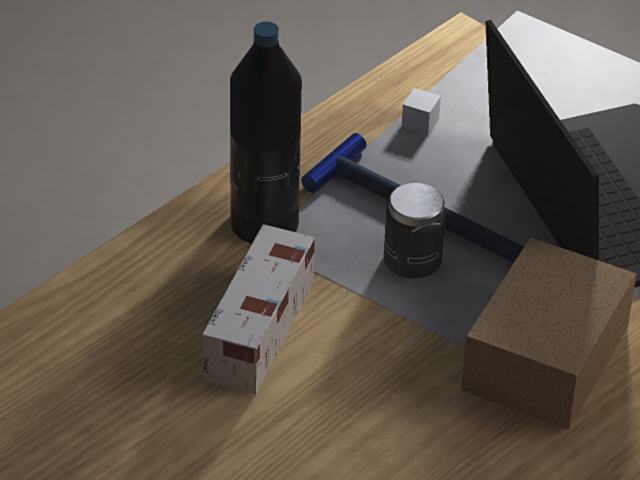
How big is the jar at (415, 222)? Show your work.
Real size ~ 11.9 cm
Edge pixels: (411, 277), (418, 183)
Size in the image = sqrt((418 - 411)**2 + (277 - 183)**2) = 94 px
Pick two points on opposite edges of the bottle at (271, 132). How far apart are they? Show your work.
Real size ~ 8.6 cm
Edge pixels: (230, 132), (300, 132)
Size in the image = 300 - 230 = 70 px
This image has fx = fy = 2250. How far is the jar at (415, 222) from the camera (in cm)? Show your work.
Depth = focal length * real size / size in the image = 2250 * 11.9 / 94 = 284.8 cm
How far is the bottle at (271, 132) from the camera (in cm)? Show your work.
Depth = focal length * real size / size in the image = 2250 * 8.6 / 70 = 276.4 cm
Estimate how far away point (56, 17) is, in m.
4.443
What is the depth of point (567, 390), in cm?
260.3
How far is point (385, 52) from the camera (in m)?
4.384
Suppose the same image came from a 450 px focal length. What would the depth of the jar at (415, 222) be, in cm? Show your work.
Depth = focal length * real size / size in the image = 450 * 11.9 / 94 = 57.0 cm
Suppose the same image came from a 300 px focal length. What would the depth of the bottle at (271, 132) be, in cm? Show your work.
Depth = focal length * real size / size in the image = 300 * 8.6 / 70 = 36.9 cm
